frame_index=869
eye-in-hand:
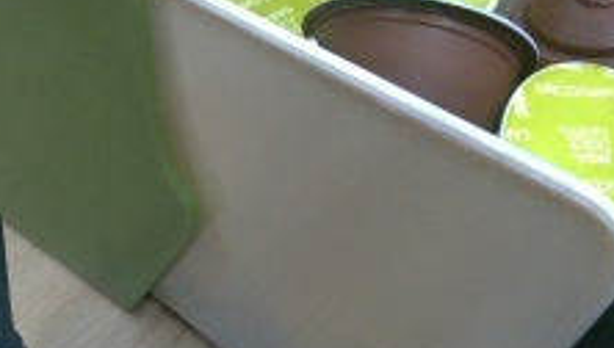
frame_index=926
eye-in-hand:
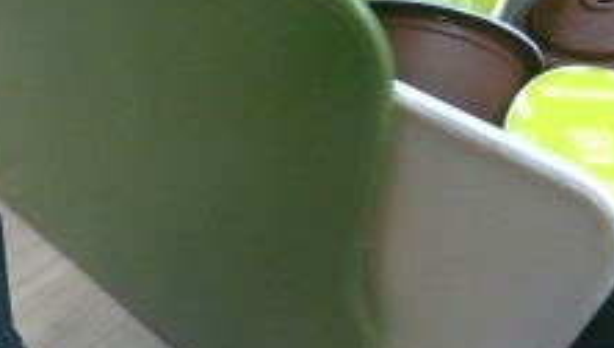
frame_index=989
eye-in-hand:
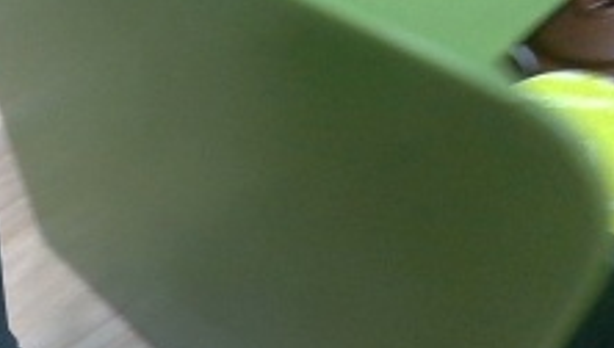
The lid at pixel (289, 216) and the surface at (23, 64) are 7.6 centimetres apart.
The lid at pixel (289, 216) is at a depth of 9.0 centimetres.
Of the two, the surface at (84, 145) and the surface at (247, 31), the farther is the surface at (84, 145).
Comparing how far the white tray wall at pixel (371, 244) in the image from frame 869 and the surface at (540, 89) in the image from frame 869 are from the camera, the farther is the surface at (540, 89) in the image from frame 869.
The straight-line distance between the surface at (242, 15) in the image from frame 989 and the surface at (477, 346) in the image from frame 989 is 5.0 centimetres.
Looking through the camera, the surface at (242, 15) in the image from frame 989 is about 7.5 centimetres away.
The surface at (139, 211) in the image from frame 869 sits 13.2 centimetres from the camera.
